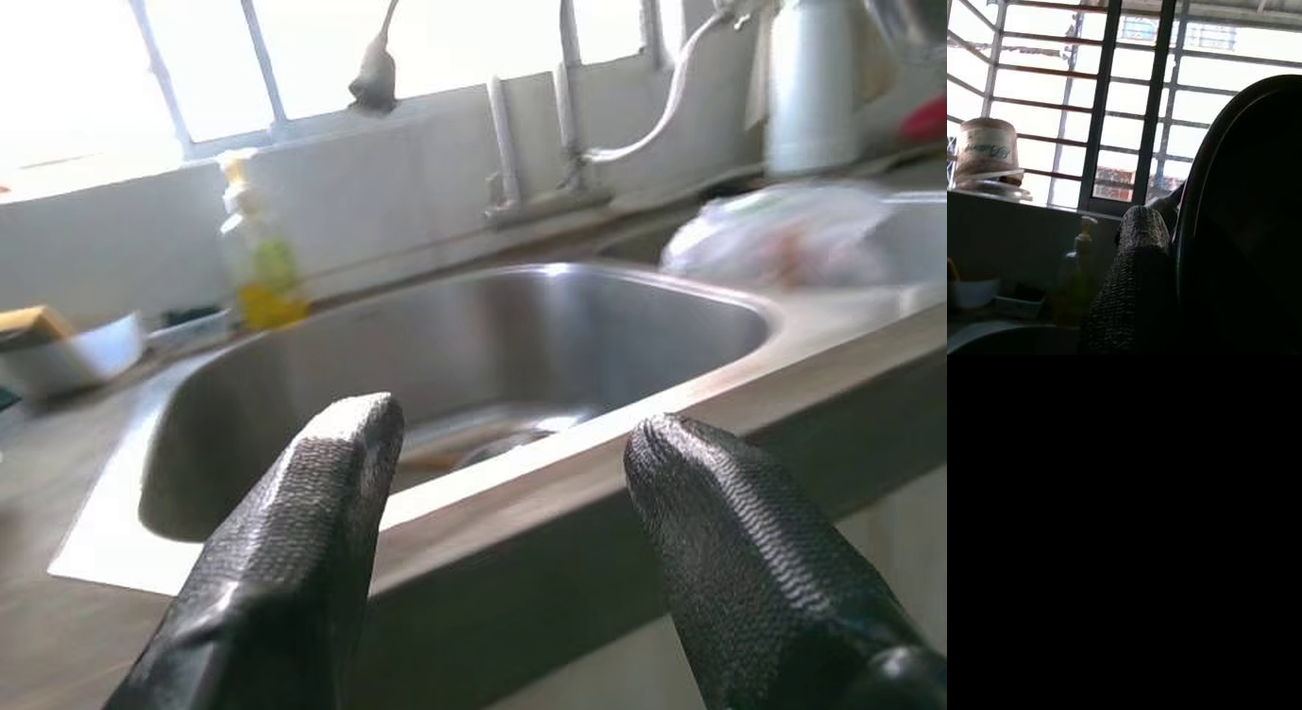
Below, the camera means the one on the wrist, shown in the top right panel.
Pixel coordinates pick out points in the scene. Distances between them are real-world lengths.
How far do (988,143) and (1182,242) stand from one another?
97.8cm

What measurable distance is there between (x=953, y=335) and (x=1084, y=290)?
24.0cm

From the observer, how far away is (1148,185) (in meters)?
0.979

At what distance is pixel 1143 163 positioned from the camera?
97.4 centimetres

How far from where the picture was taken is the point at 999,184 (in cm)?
94.1

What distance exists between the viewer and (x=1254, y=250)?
0.465ft

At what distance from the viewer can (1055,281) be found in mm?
777

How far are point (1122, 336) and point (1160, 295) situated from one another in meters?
0.010

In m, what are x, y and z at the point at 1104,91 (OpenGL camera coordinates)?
(-0.055, 0.231, -1.033)

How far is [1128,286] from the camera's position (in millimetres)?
65

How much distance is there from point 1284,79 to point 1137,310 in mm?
85

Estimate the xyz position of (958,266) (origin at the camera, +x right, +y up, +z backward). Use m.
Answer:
(-0.357, -0.192, -0.822)

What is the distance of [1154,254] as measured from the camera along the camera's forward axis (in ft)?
0.243

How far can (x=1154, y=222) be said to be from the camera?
8.8cm

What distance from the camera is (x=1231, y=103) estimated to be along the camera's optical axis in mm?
98

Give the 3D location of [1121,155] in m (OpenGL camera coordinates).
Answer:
(-0.009, 0.057, -0.992)
